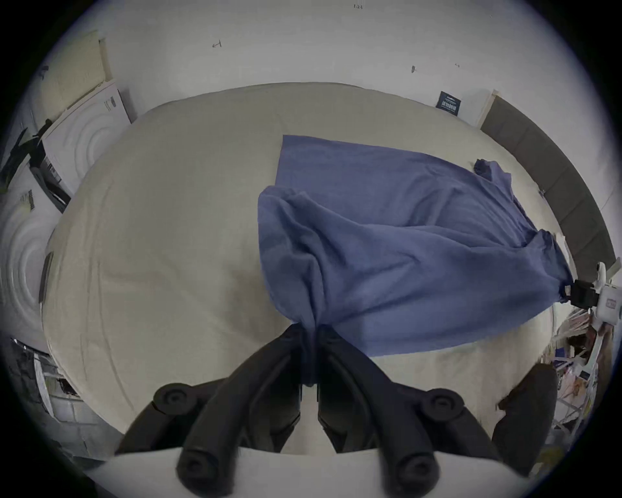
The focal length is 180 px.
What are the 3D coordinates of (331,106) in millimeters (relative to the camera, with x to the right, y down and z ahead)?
(56, -406, 416)

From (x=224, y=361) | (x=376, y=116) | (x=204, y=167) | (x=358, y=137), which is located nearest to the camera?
(x=224, y=361)

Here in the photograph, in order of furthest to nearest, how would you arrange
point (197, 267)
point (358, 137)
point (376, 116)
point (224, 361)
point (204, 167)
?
point (376, 116)
point (358, 137)
point (204, 167)
point (197, 267)
point (224, 361)

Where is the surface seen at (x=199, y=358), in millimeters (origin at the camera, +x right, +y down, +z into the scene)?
(-106, 103, 134)

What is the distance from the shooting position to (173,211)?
0.685ft

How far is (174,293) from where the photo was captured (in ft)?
0.52

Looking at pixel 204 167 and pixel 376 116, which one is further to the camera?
pixel 376 116

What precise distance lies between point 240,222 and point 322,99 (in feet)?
1.72

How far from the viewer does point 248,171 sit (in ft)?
0.81

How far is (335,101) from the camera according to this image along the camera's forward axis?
0.45 meters

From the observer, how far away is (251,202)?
21.7cm

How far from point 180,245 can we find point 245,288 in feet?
0.34

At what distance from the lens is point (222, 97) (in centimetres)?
50.4

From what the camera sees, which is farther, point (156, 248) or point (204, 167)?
point (204, 167)

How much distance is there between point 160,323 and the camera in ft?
0.47

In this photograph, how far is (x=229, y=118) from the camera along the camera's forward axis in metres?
0.36

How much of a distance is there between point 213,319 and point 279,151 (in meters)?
0.26

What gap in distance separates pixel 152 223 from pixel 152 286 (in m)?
0.10

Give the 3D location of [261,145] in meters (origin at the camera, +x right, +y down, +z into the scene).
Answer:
(-0.086, -0.182, 0.282)

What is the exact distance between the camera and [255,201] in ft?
0.71

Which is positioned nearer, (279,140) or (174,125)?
(279,140)

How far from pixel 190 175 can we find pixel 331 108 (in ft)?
1.30

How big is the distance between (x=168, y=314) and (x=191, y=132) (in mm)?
425
